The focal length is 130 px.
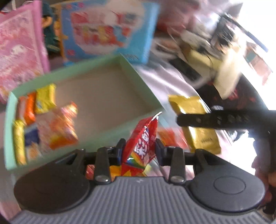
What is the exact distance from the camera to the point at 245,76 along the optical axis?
2.886ft

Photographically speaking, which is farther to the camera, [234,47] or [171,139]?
[234,47]

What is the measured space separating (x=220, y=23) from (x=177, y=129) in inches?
30.92

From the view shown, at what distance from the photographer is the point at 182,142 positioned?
0.955 feet

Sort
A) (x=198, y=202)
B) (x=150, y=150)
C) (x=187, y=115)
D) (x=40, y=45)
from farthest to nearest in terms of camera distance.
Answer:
(x=40, y=45) → (x=187, y=115) → (x=150, y=150) → (x=198, y=202)

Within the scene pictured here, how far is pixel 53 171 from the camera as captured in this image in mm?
56

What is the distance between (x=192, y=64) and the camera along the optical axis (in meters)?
0.594

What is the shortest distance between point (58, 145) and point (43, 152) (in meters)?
0.056

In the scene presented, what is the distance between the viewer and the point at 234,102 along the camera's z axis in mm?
942

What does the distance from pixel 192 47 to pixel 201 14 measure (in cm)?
31.0

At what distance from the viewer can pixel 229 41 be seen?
22.79 inches

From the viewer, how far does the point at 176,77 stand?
0.433 m

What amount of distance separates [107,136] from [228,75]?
0.667 meters

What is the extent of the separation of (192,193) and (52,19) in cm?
76.0

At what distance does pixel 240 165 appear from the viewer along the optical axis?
0.274 meters

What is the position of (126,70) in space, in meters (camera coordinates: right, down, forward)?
(-0.040, -0.125, 0.384)

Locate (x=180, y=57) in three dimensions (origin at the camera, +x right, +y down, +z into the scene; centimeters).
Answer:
(21.3, -27.8, 60.4)

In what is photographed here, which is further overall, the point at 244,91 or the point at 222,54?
the point at 244,91

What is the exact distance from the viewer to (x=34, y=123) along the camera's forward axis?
25.2 cm

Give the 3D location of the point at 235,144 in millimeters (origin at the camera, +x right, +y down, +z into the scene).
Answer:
(310, 108, 317)

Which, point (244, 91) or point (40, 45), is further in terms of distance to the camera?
point (244, 91)

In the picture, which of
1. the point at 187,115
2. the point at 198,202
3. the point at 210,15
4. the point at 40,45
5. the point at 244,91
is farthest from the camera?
the point at 244,91

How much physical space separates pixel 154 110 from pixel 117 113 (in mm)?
90
